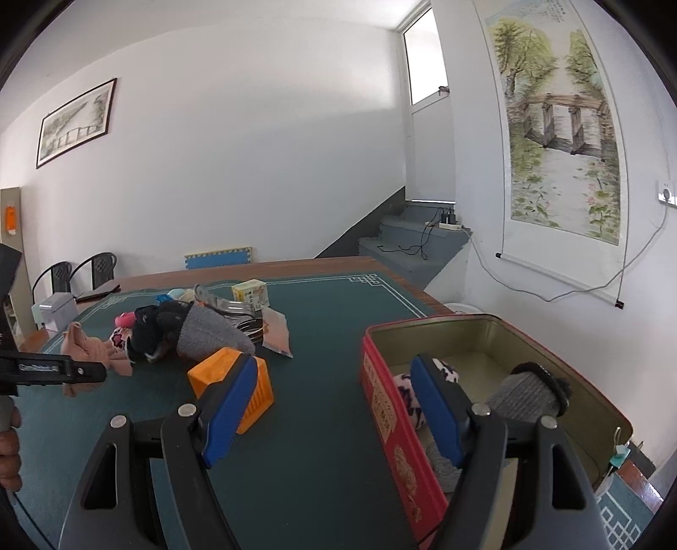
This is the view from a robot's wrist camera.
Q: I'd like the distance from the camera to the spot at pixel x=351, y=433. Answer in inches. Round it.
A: Approx. 8 inches
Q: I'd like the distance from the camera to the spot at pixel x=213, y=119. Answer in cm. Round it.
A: Approx. 159 centimeters
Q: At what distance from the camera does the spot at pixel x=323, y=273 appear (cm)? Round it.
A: Approx. 66 centimeters
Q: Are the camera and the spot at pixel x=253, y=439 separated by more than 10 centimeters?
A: Yes
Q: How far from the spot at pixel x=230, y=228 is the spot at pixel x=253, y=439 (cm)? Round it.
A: Approx. 201 centimeters
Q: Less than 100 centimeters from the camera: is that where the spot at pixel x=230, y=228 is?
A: No
